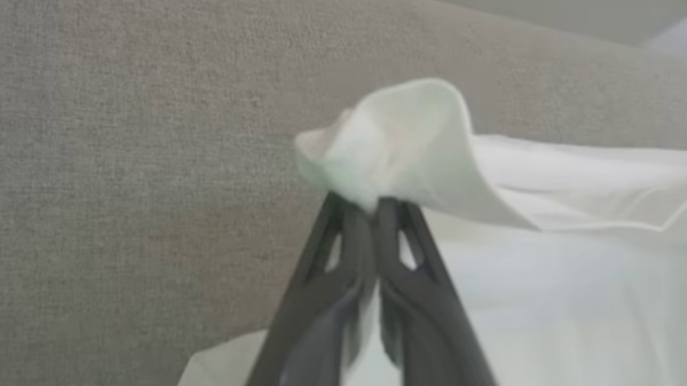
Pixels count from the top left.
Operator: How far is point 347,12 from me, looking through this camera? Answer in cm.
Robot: around 30.2 centimetres
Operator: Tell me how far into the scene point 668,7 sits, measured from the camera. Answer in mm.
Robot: around 1271 millimetres
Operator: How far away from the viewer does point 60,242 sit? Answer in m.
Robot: around 0.195 metres
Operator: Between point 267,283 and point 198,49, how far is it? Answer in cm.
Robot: around 10.8 centimetres
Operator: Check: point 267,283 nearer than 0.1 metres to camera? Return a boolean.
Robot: false
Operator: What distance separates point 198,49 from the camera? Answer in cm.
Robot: around 24.8 centimetres
